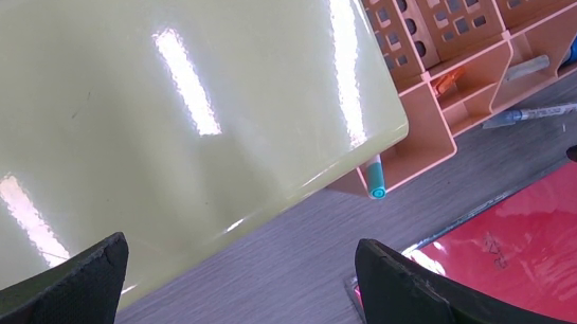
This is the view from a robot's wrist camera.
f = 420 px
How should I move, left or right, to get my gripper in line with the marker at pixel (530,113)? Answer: Right
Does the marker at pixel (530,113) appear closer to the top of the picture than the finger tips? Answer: Yes
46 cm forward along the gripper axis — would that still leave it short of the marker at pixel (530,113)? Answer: No
